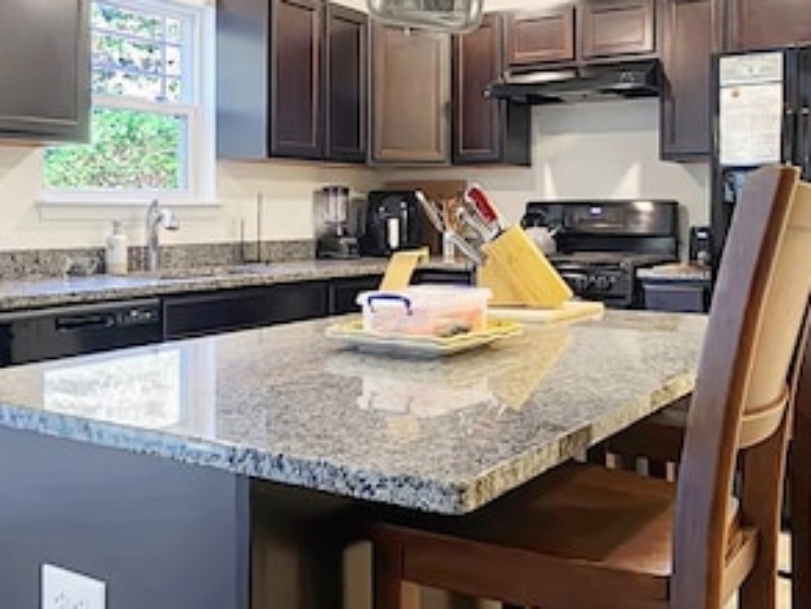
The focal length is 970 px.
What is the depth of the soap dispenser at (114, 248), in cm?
385.0
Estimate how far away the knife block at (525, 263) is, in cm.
241.6
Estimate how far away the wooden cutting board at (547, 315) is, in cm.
233.9
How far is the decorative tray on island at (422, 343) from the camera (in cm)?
183.9
